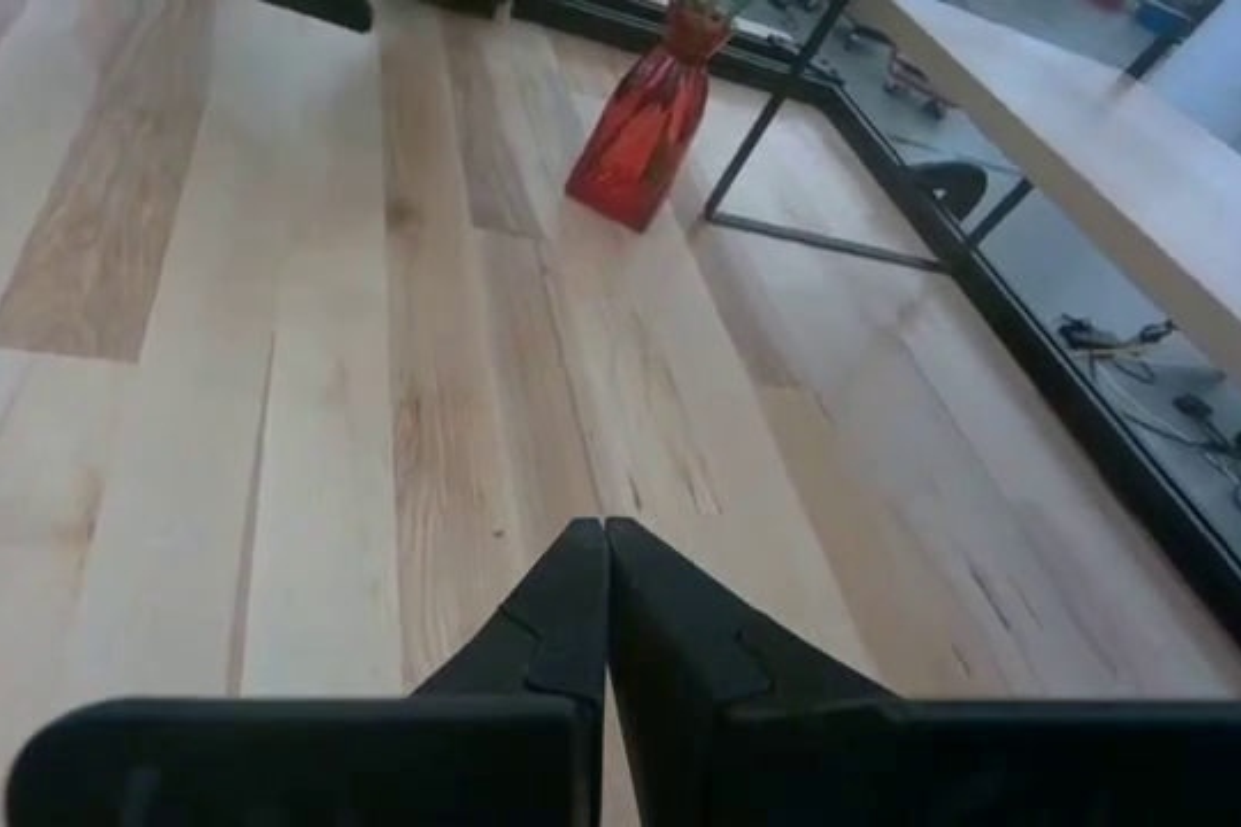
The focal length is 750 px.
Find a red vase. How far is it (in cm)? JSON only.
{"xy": [628, 164], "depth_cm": 40.2}
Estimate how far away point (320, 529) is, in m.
0.23
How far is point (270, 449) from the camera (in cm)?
24.8
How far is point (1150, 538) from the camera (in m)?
0.39
